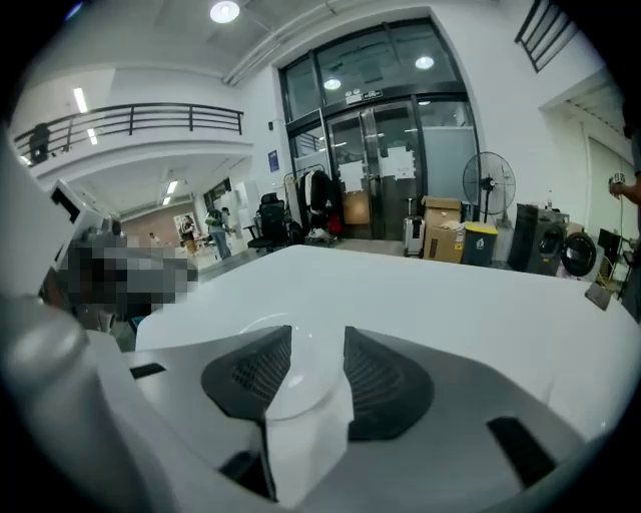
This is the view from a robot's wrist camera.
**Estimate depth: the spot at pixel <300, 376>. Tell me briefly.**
About 15.4 cm from the camera.

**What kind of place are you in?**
I'm in a large indoor space with white walls, tall glass doors and a railed upper level.

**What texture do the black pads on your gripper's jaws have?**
The black pads have a ridged, grid-like texture.

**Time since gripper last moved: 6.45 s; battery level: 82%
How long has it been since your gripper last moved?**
It has been 6.45 s since my gripper last moved.

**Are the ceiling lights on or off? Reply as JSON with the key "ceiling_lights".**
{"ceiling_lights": "on"}

